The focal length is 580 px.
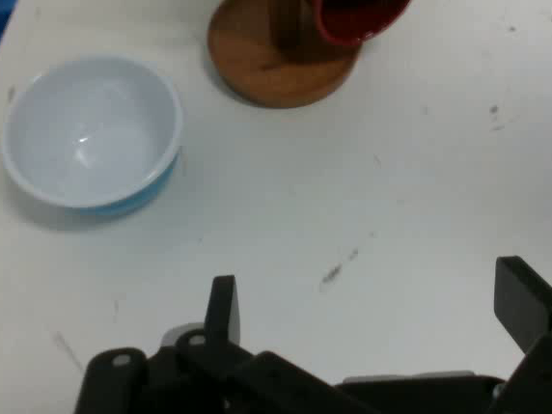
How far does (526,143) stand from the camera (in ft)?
1.711

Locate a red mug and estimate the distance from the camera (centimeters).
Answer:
(361,7), 52.6 centimeters

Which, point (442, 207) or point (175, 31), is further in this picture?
point (175, 31)

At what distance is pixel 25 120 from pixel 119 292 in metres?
0.162

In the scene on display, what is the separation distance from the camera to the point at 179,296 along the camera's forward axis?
0.460m

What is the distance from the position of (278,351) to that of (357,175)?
167mm

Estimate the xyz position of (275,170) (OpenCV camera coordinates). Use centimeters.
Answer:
(0.0, -3.2, 51.0)

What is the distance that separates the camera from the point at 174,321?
452mm

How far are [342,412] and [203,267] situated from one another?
378 millimetres

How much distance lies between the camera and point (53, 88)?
1.613 ft

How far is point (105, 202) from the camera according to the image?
43.2cm

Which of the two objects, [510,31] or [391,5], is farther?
[510,31]

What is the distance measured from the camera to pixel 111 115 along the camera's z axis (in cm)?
51.2

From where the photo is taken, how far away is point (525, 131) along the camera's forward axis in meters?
0.527

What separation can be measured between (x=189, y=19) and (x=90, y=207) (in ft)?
0.749

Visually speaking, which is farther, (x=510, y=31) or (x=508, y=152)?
(x=510, y=31)

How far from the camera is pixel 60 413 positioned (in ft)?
1.386

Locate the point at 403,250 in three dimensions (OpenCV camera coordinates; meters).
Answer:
(0.104, 0.035, 0.477)
